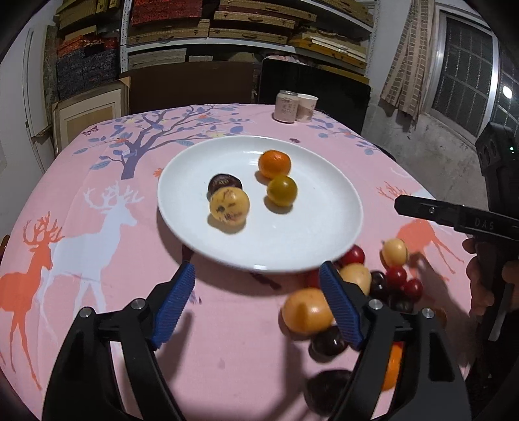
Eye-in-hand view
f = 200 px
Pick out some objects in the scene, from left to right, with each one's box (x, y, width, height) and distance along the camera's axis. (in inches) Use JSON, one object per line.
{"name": "white plate", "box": [158, 136, 205, 136], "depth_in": 9.5}
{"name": "dark brown fruit", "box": [208, 174, 35, 21], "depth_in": 9.4}
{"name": "yellow fruit", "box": [210, 187, 40, 39], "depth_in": 7.6}
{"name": "orange fruit", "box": [258, 150, 33, 29], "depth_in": 10.2}
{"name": "yellow fruit", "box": [267, 175, 30, 32], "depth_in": 8.9}
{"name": "can", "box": [273, 90, 26, 33], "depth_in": 19.0}
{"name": "yellow fruit", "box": [281, 288, 52, 47], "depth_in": 5.4}
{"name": "paper cup", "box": [296, 94, 22, 28], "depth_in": 20.4}
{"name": "red cherry", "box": [305, 269, 15, 20], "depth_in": 6.5}
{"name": "dark brown fruit", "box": [311, 325, 36, 32], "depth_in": 4.8}
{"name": "red cherry", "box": [339, 245, 26, 21], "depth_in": 7.3}
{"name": "yellow fruit", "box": [339, 263, 32, 32], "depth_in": 6.1}
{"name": "yellow fruit", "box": [381, 238, 27, 29], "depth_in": 7.6}
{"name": "red cherry", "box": [386, 266, 21, 24], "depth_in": 6.8}
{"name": "red cherry", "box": [402, 278, 21, 24], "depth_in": 6.3}

